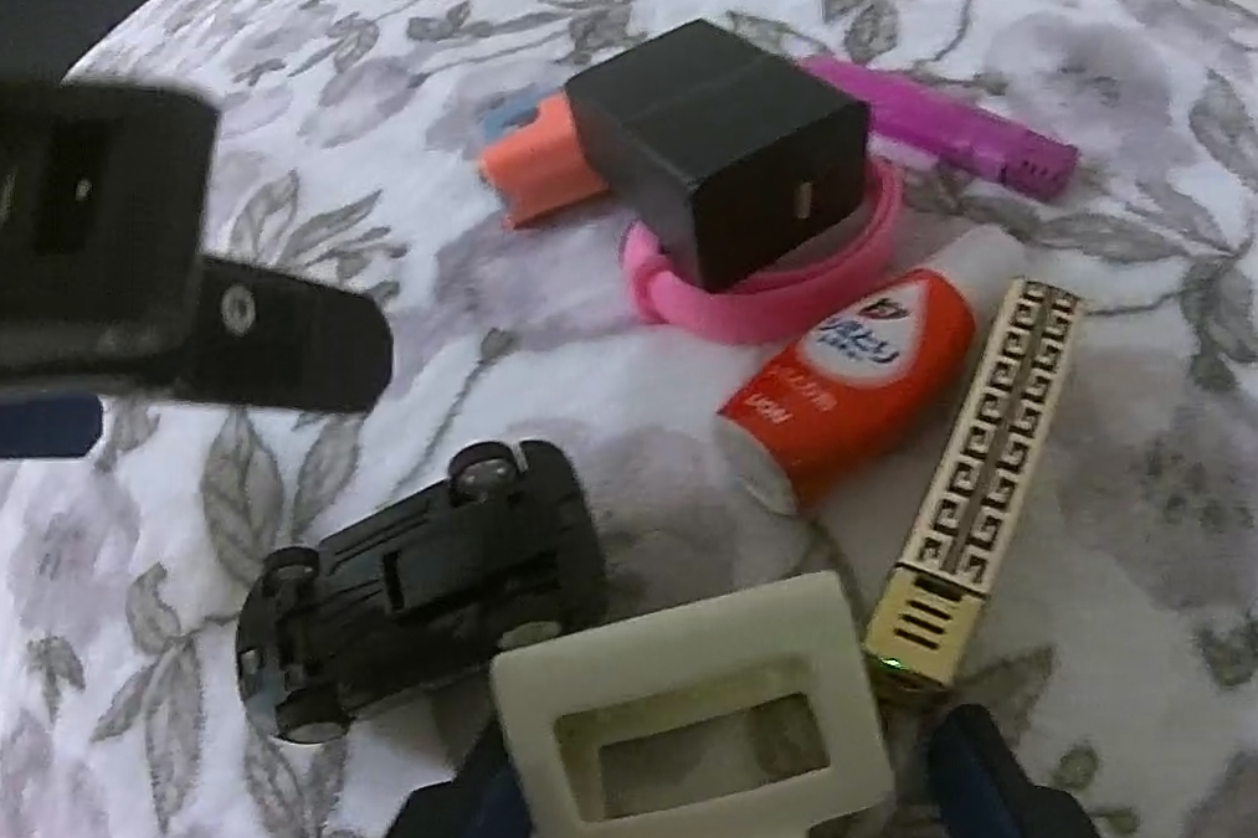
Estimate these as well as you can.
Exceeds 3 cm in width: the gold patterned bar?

no

